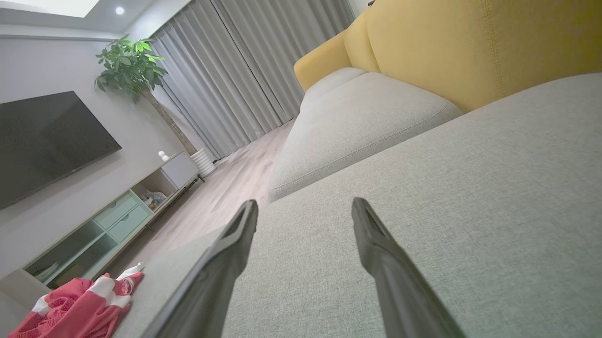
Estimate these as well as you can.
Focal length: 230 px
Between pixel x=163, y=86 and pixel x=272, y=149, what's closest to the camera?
Pixel x=272, y=149.
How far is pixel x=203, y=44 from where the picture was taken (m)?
Approximately 3.31 m.
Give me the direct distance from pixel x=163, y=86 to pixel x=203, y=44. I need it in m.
Approximately 0.95 m.
